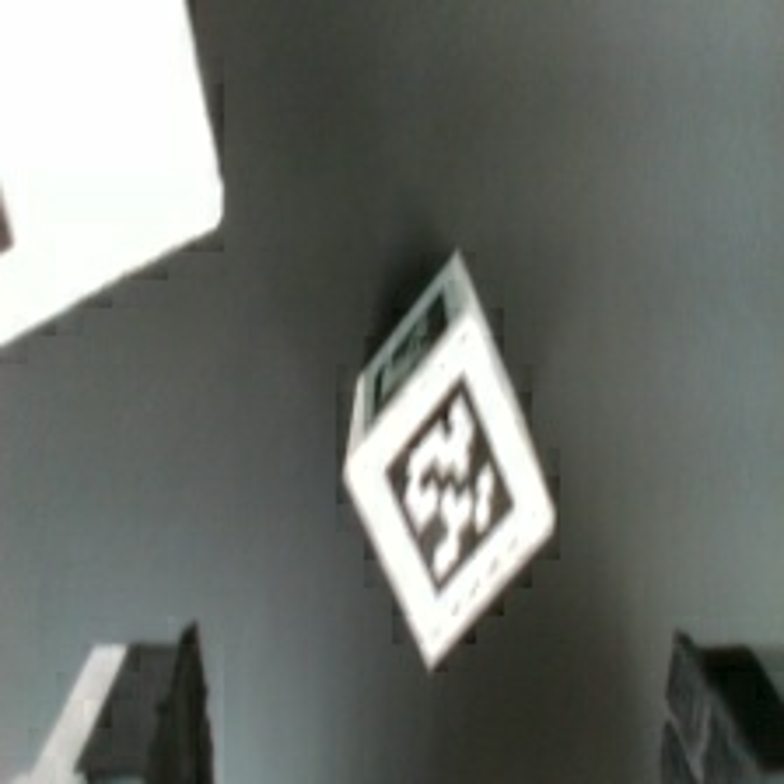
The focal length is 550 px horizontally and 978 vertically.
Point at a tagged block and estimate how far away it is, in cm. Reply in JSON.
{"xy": [446, 481], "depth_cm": 11.1}
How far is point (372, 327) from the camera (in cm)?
13.7
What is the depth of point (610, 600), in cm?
14.9
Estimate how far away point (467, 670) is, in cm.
15.3
